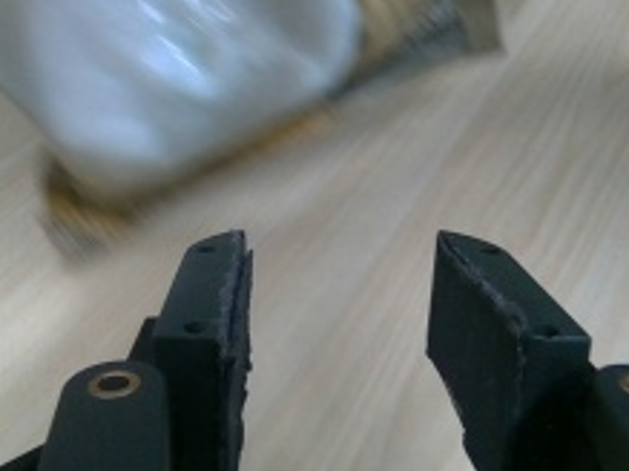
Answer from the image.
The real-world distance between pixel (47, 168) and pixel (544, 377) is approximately 0.182 m.
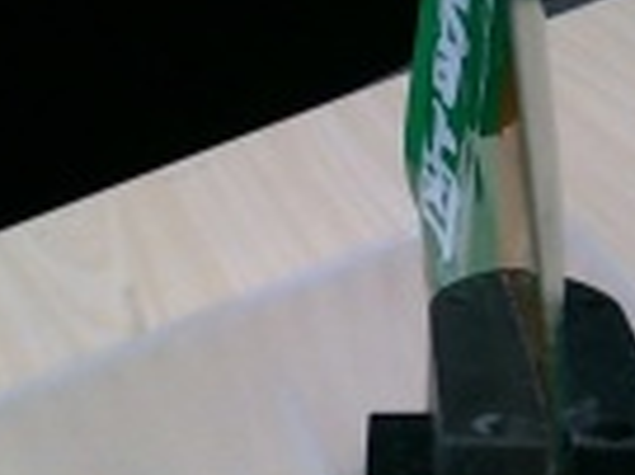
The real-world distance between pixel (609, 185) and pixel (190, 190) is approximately 0.188 m.
